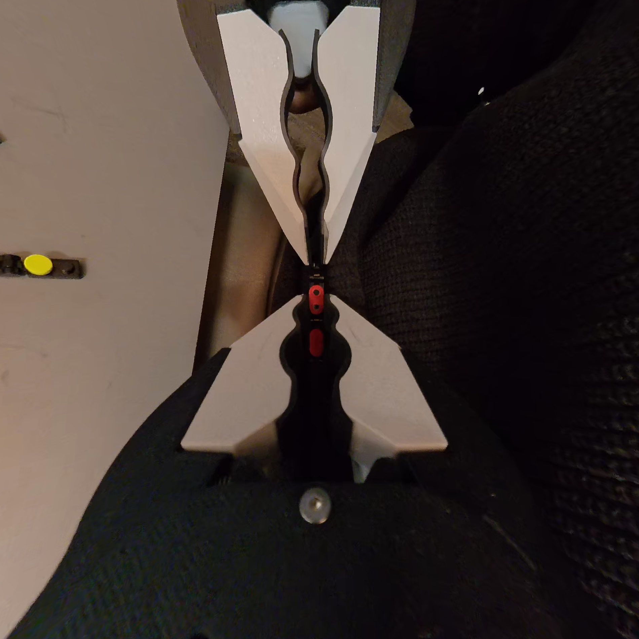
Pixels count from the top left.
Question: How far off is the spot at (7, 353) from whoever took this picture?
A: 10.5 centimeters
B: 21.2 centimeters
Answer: A

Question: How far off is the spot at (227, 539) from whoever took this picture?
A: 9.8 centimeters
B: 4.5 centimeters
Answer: B

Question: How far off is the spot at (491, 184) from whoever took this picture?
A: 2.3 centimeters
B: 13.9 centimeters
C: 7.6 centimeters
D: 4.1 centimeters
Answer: B

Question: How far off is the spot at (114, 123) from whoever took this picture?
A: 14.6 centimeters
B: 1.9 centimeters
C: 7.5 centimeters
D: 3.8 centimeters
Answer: A

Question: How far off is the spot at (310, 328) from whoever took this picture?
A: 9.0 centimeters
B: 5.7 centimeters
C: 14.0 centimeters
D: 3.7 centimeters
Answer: C

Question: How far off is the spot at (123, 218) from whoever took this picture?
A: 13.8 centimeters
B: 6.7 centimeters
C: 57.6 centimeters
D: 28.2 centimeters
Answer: A

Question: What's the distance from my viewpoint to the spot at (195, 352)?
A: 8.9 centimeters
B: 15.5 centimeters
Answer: B

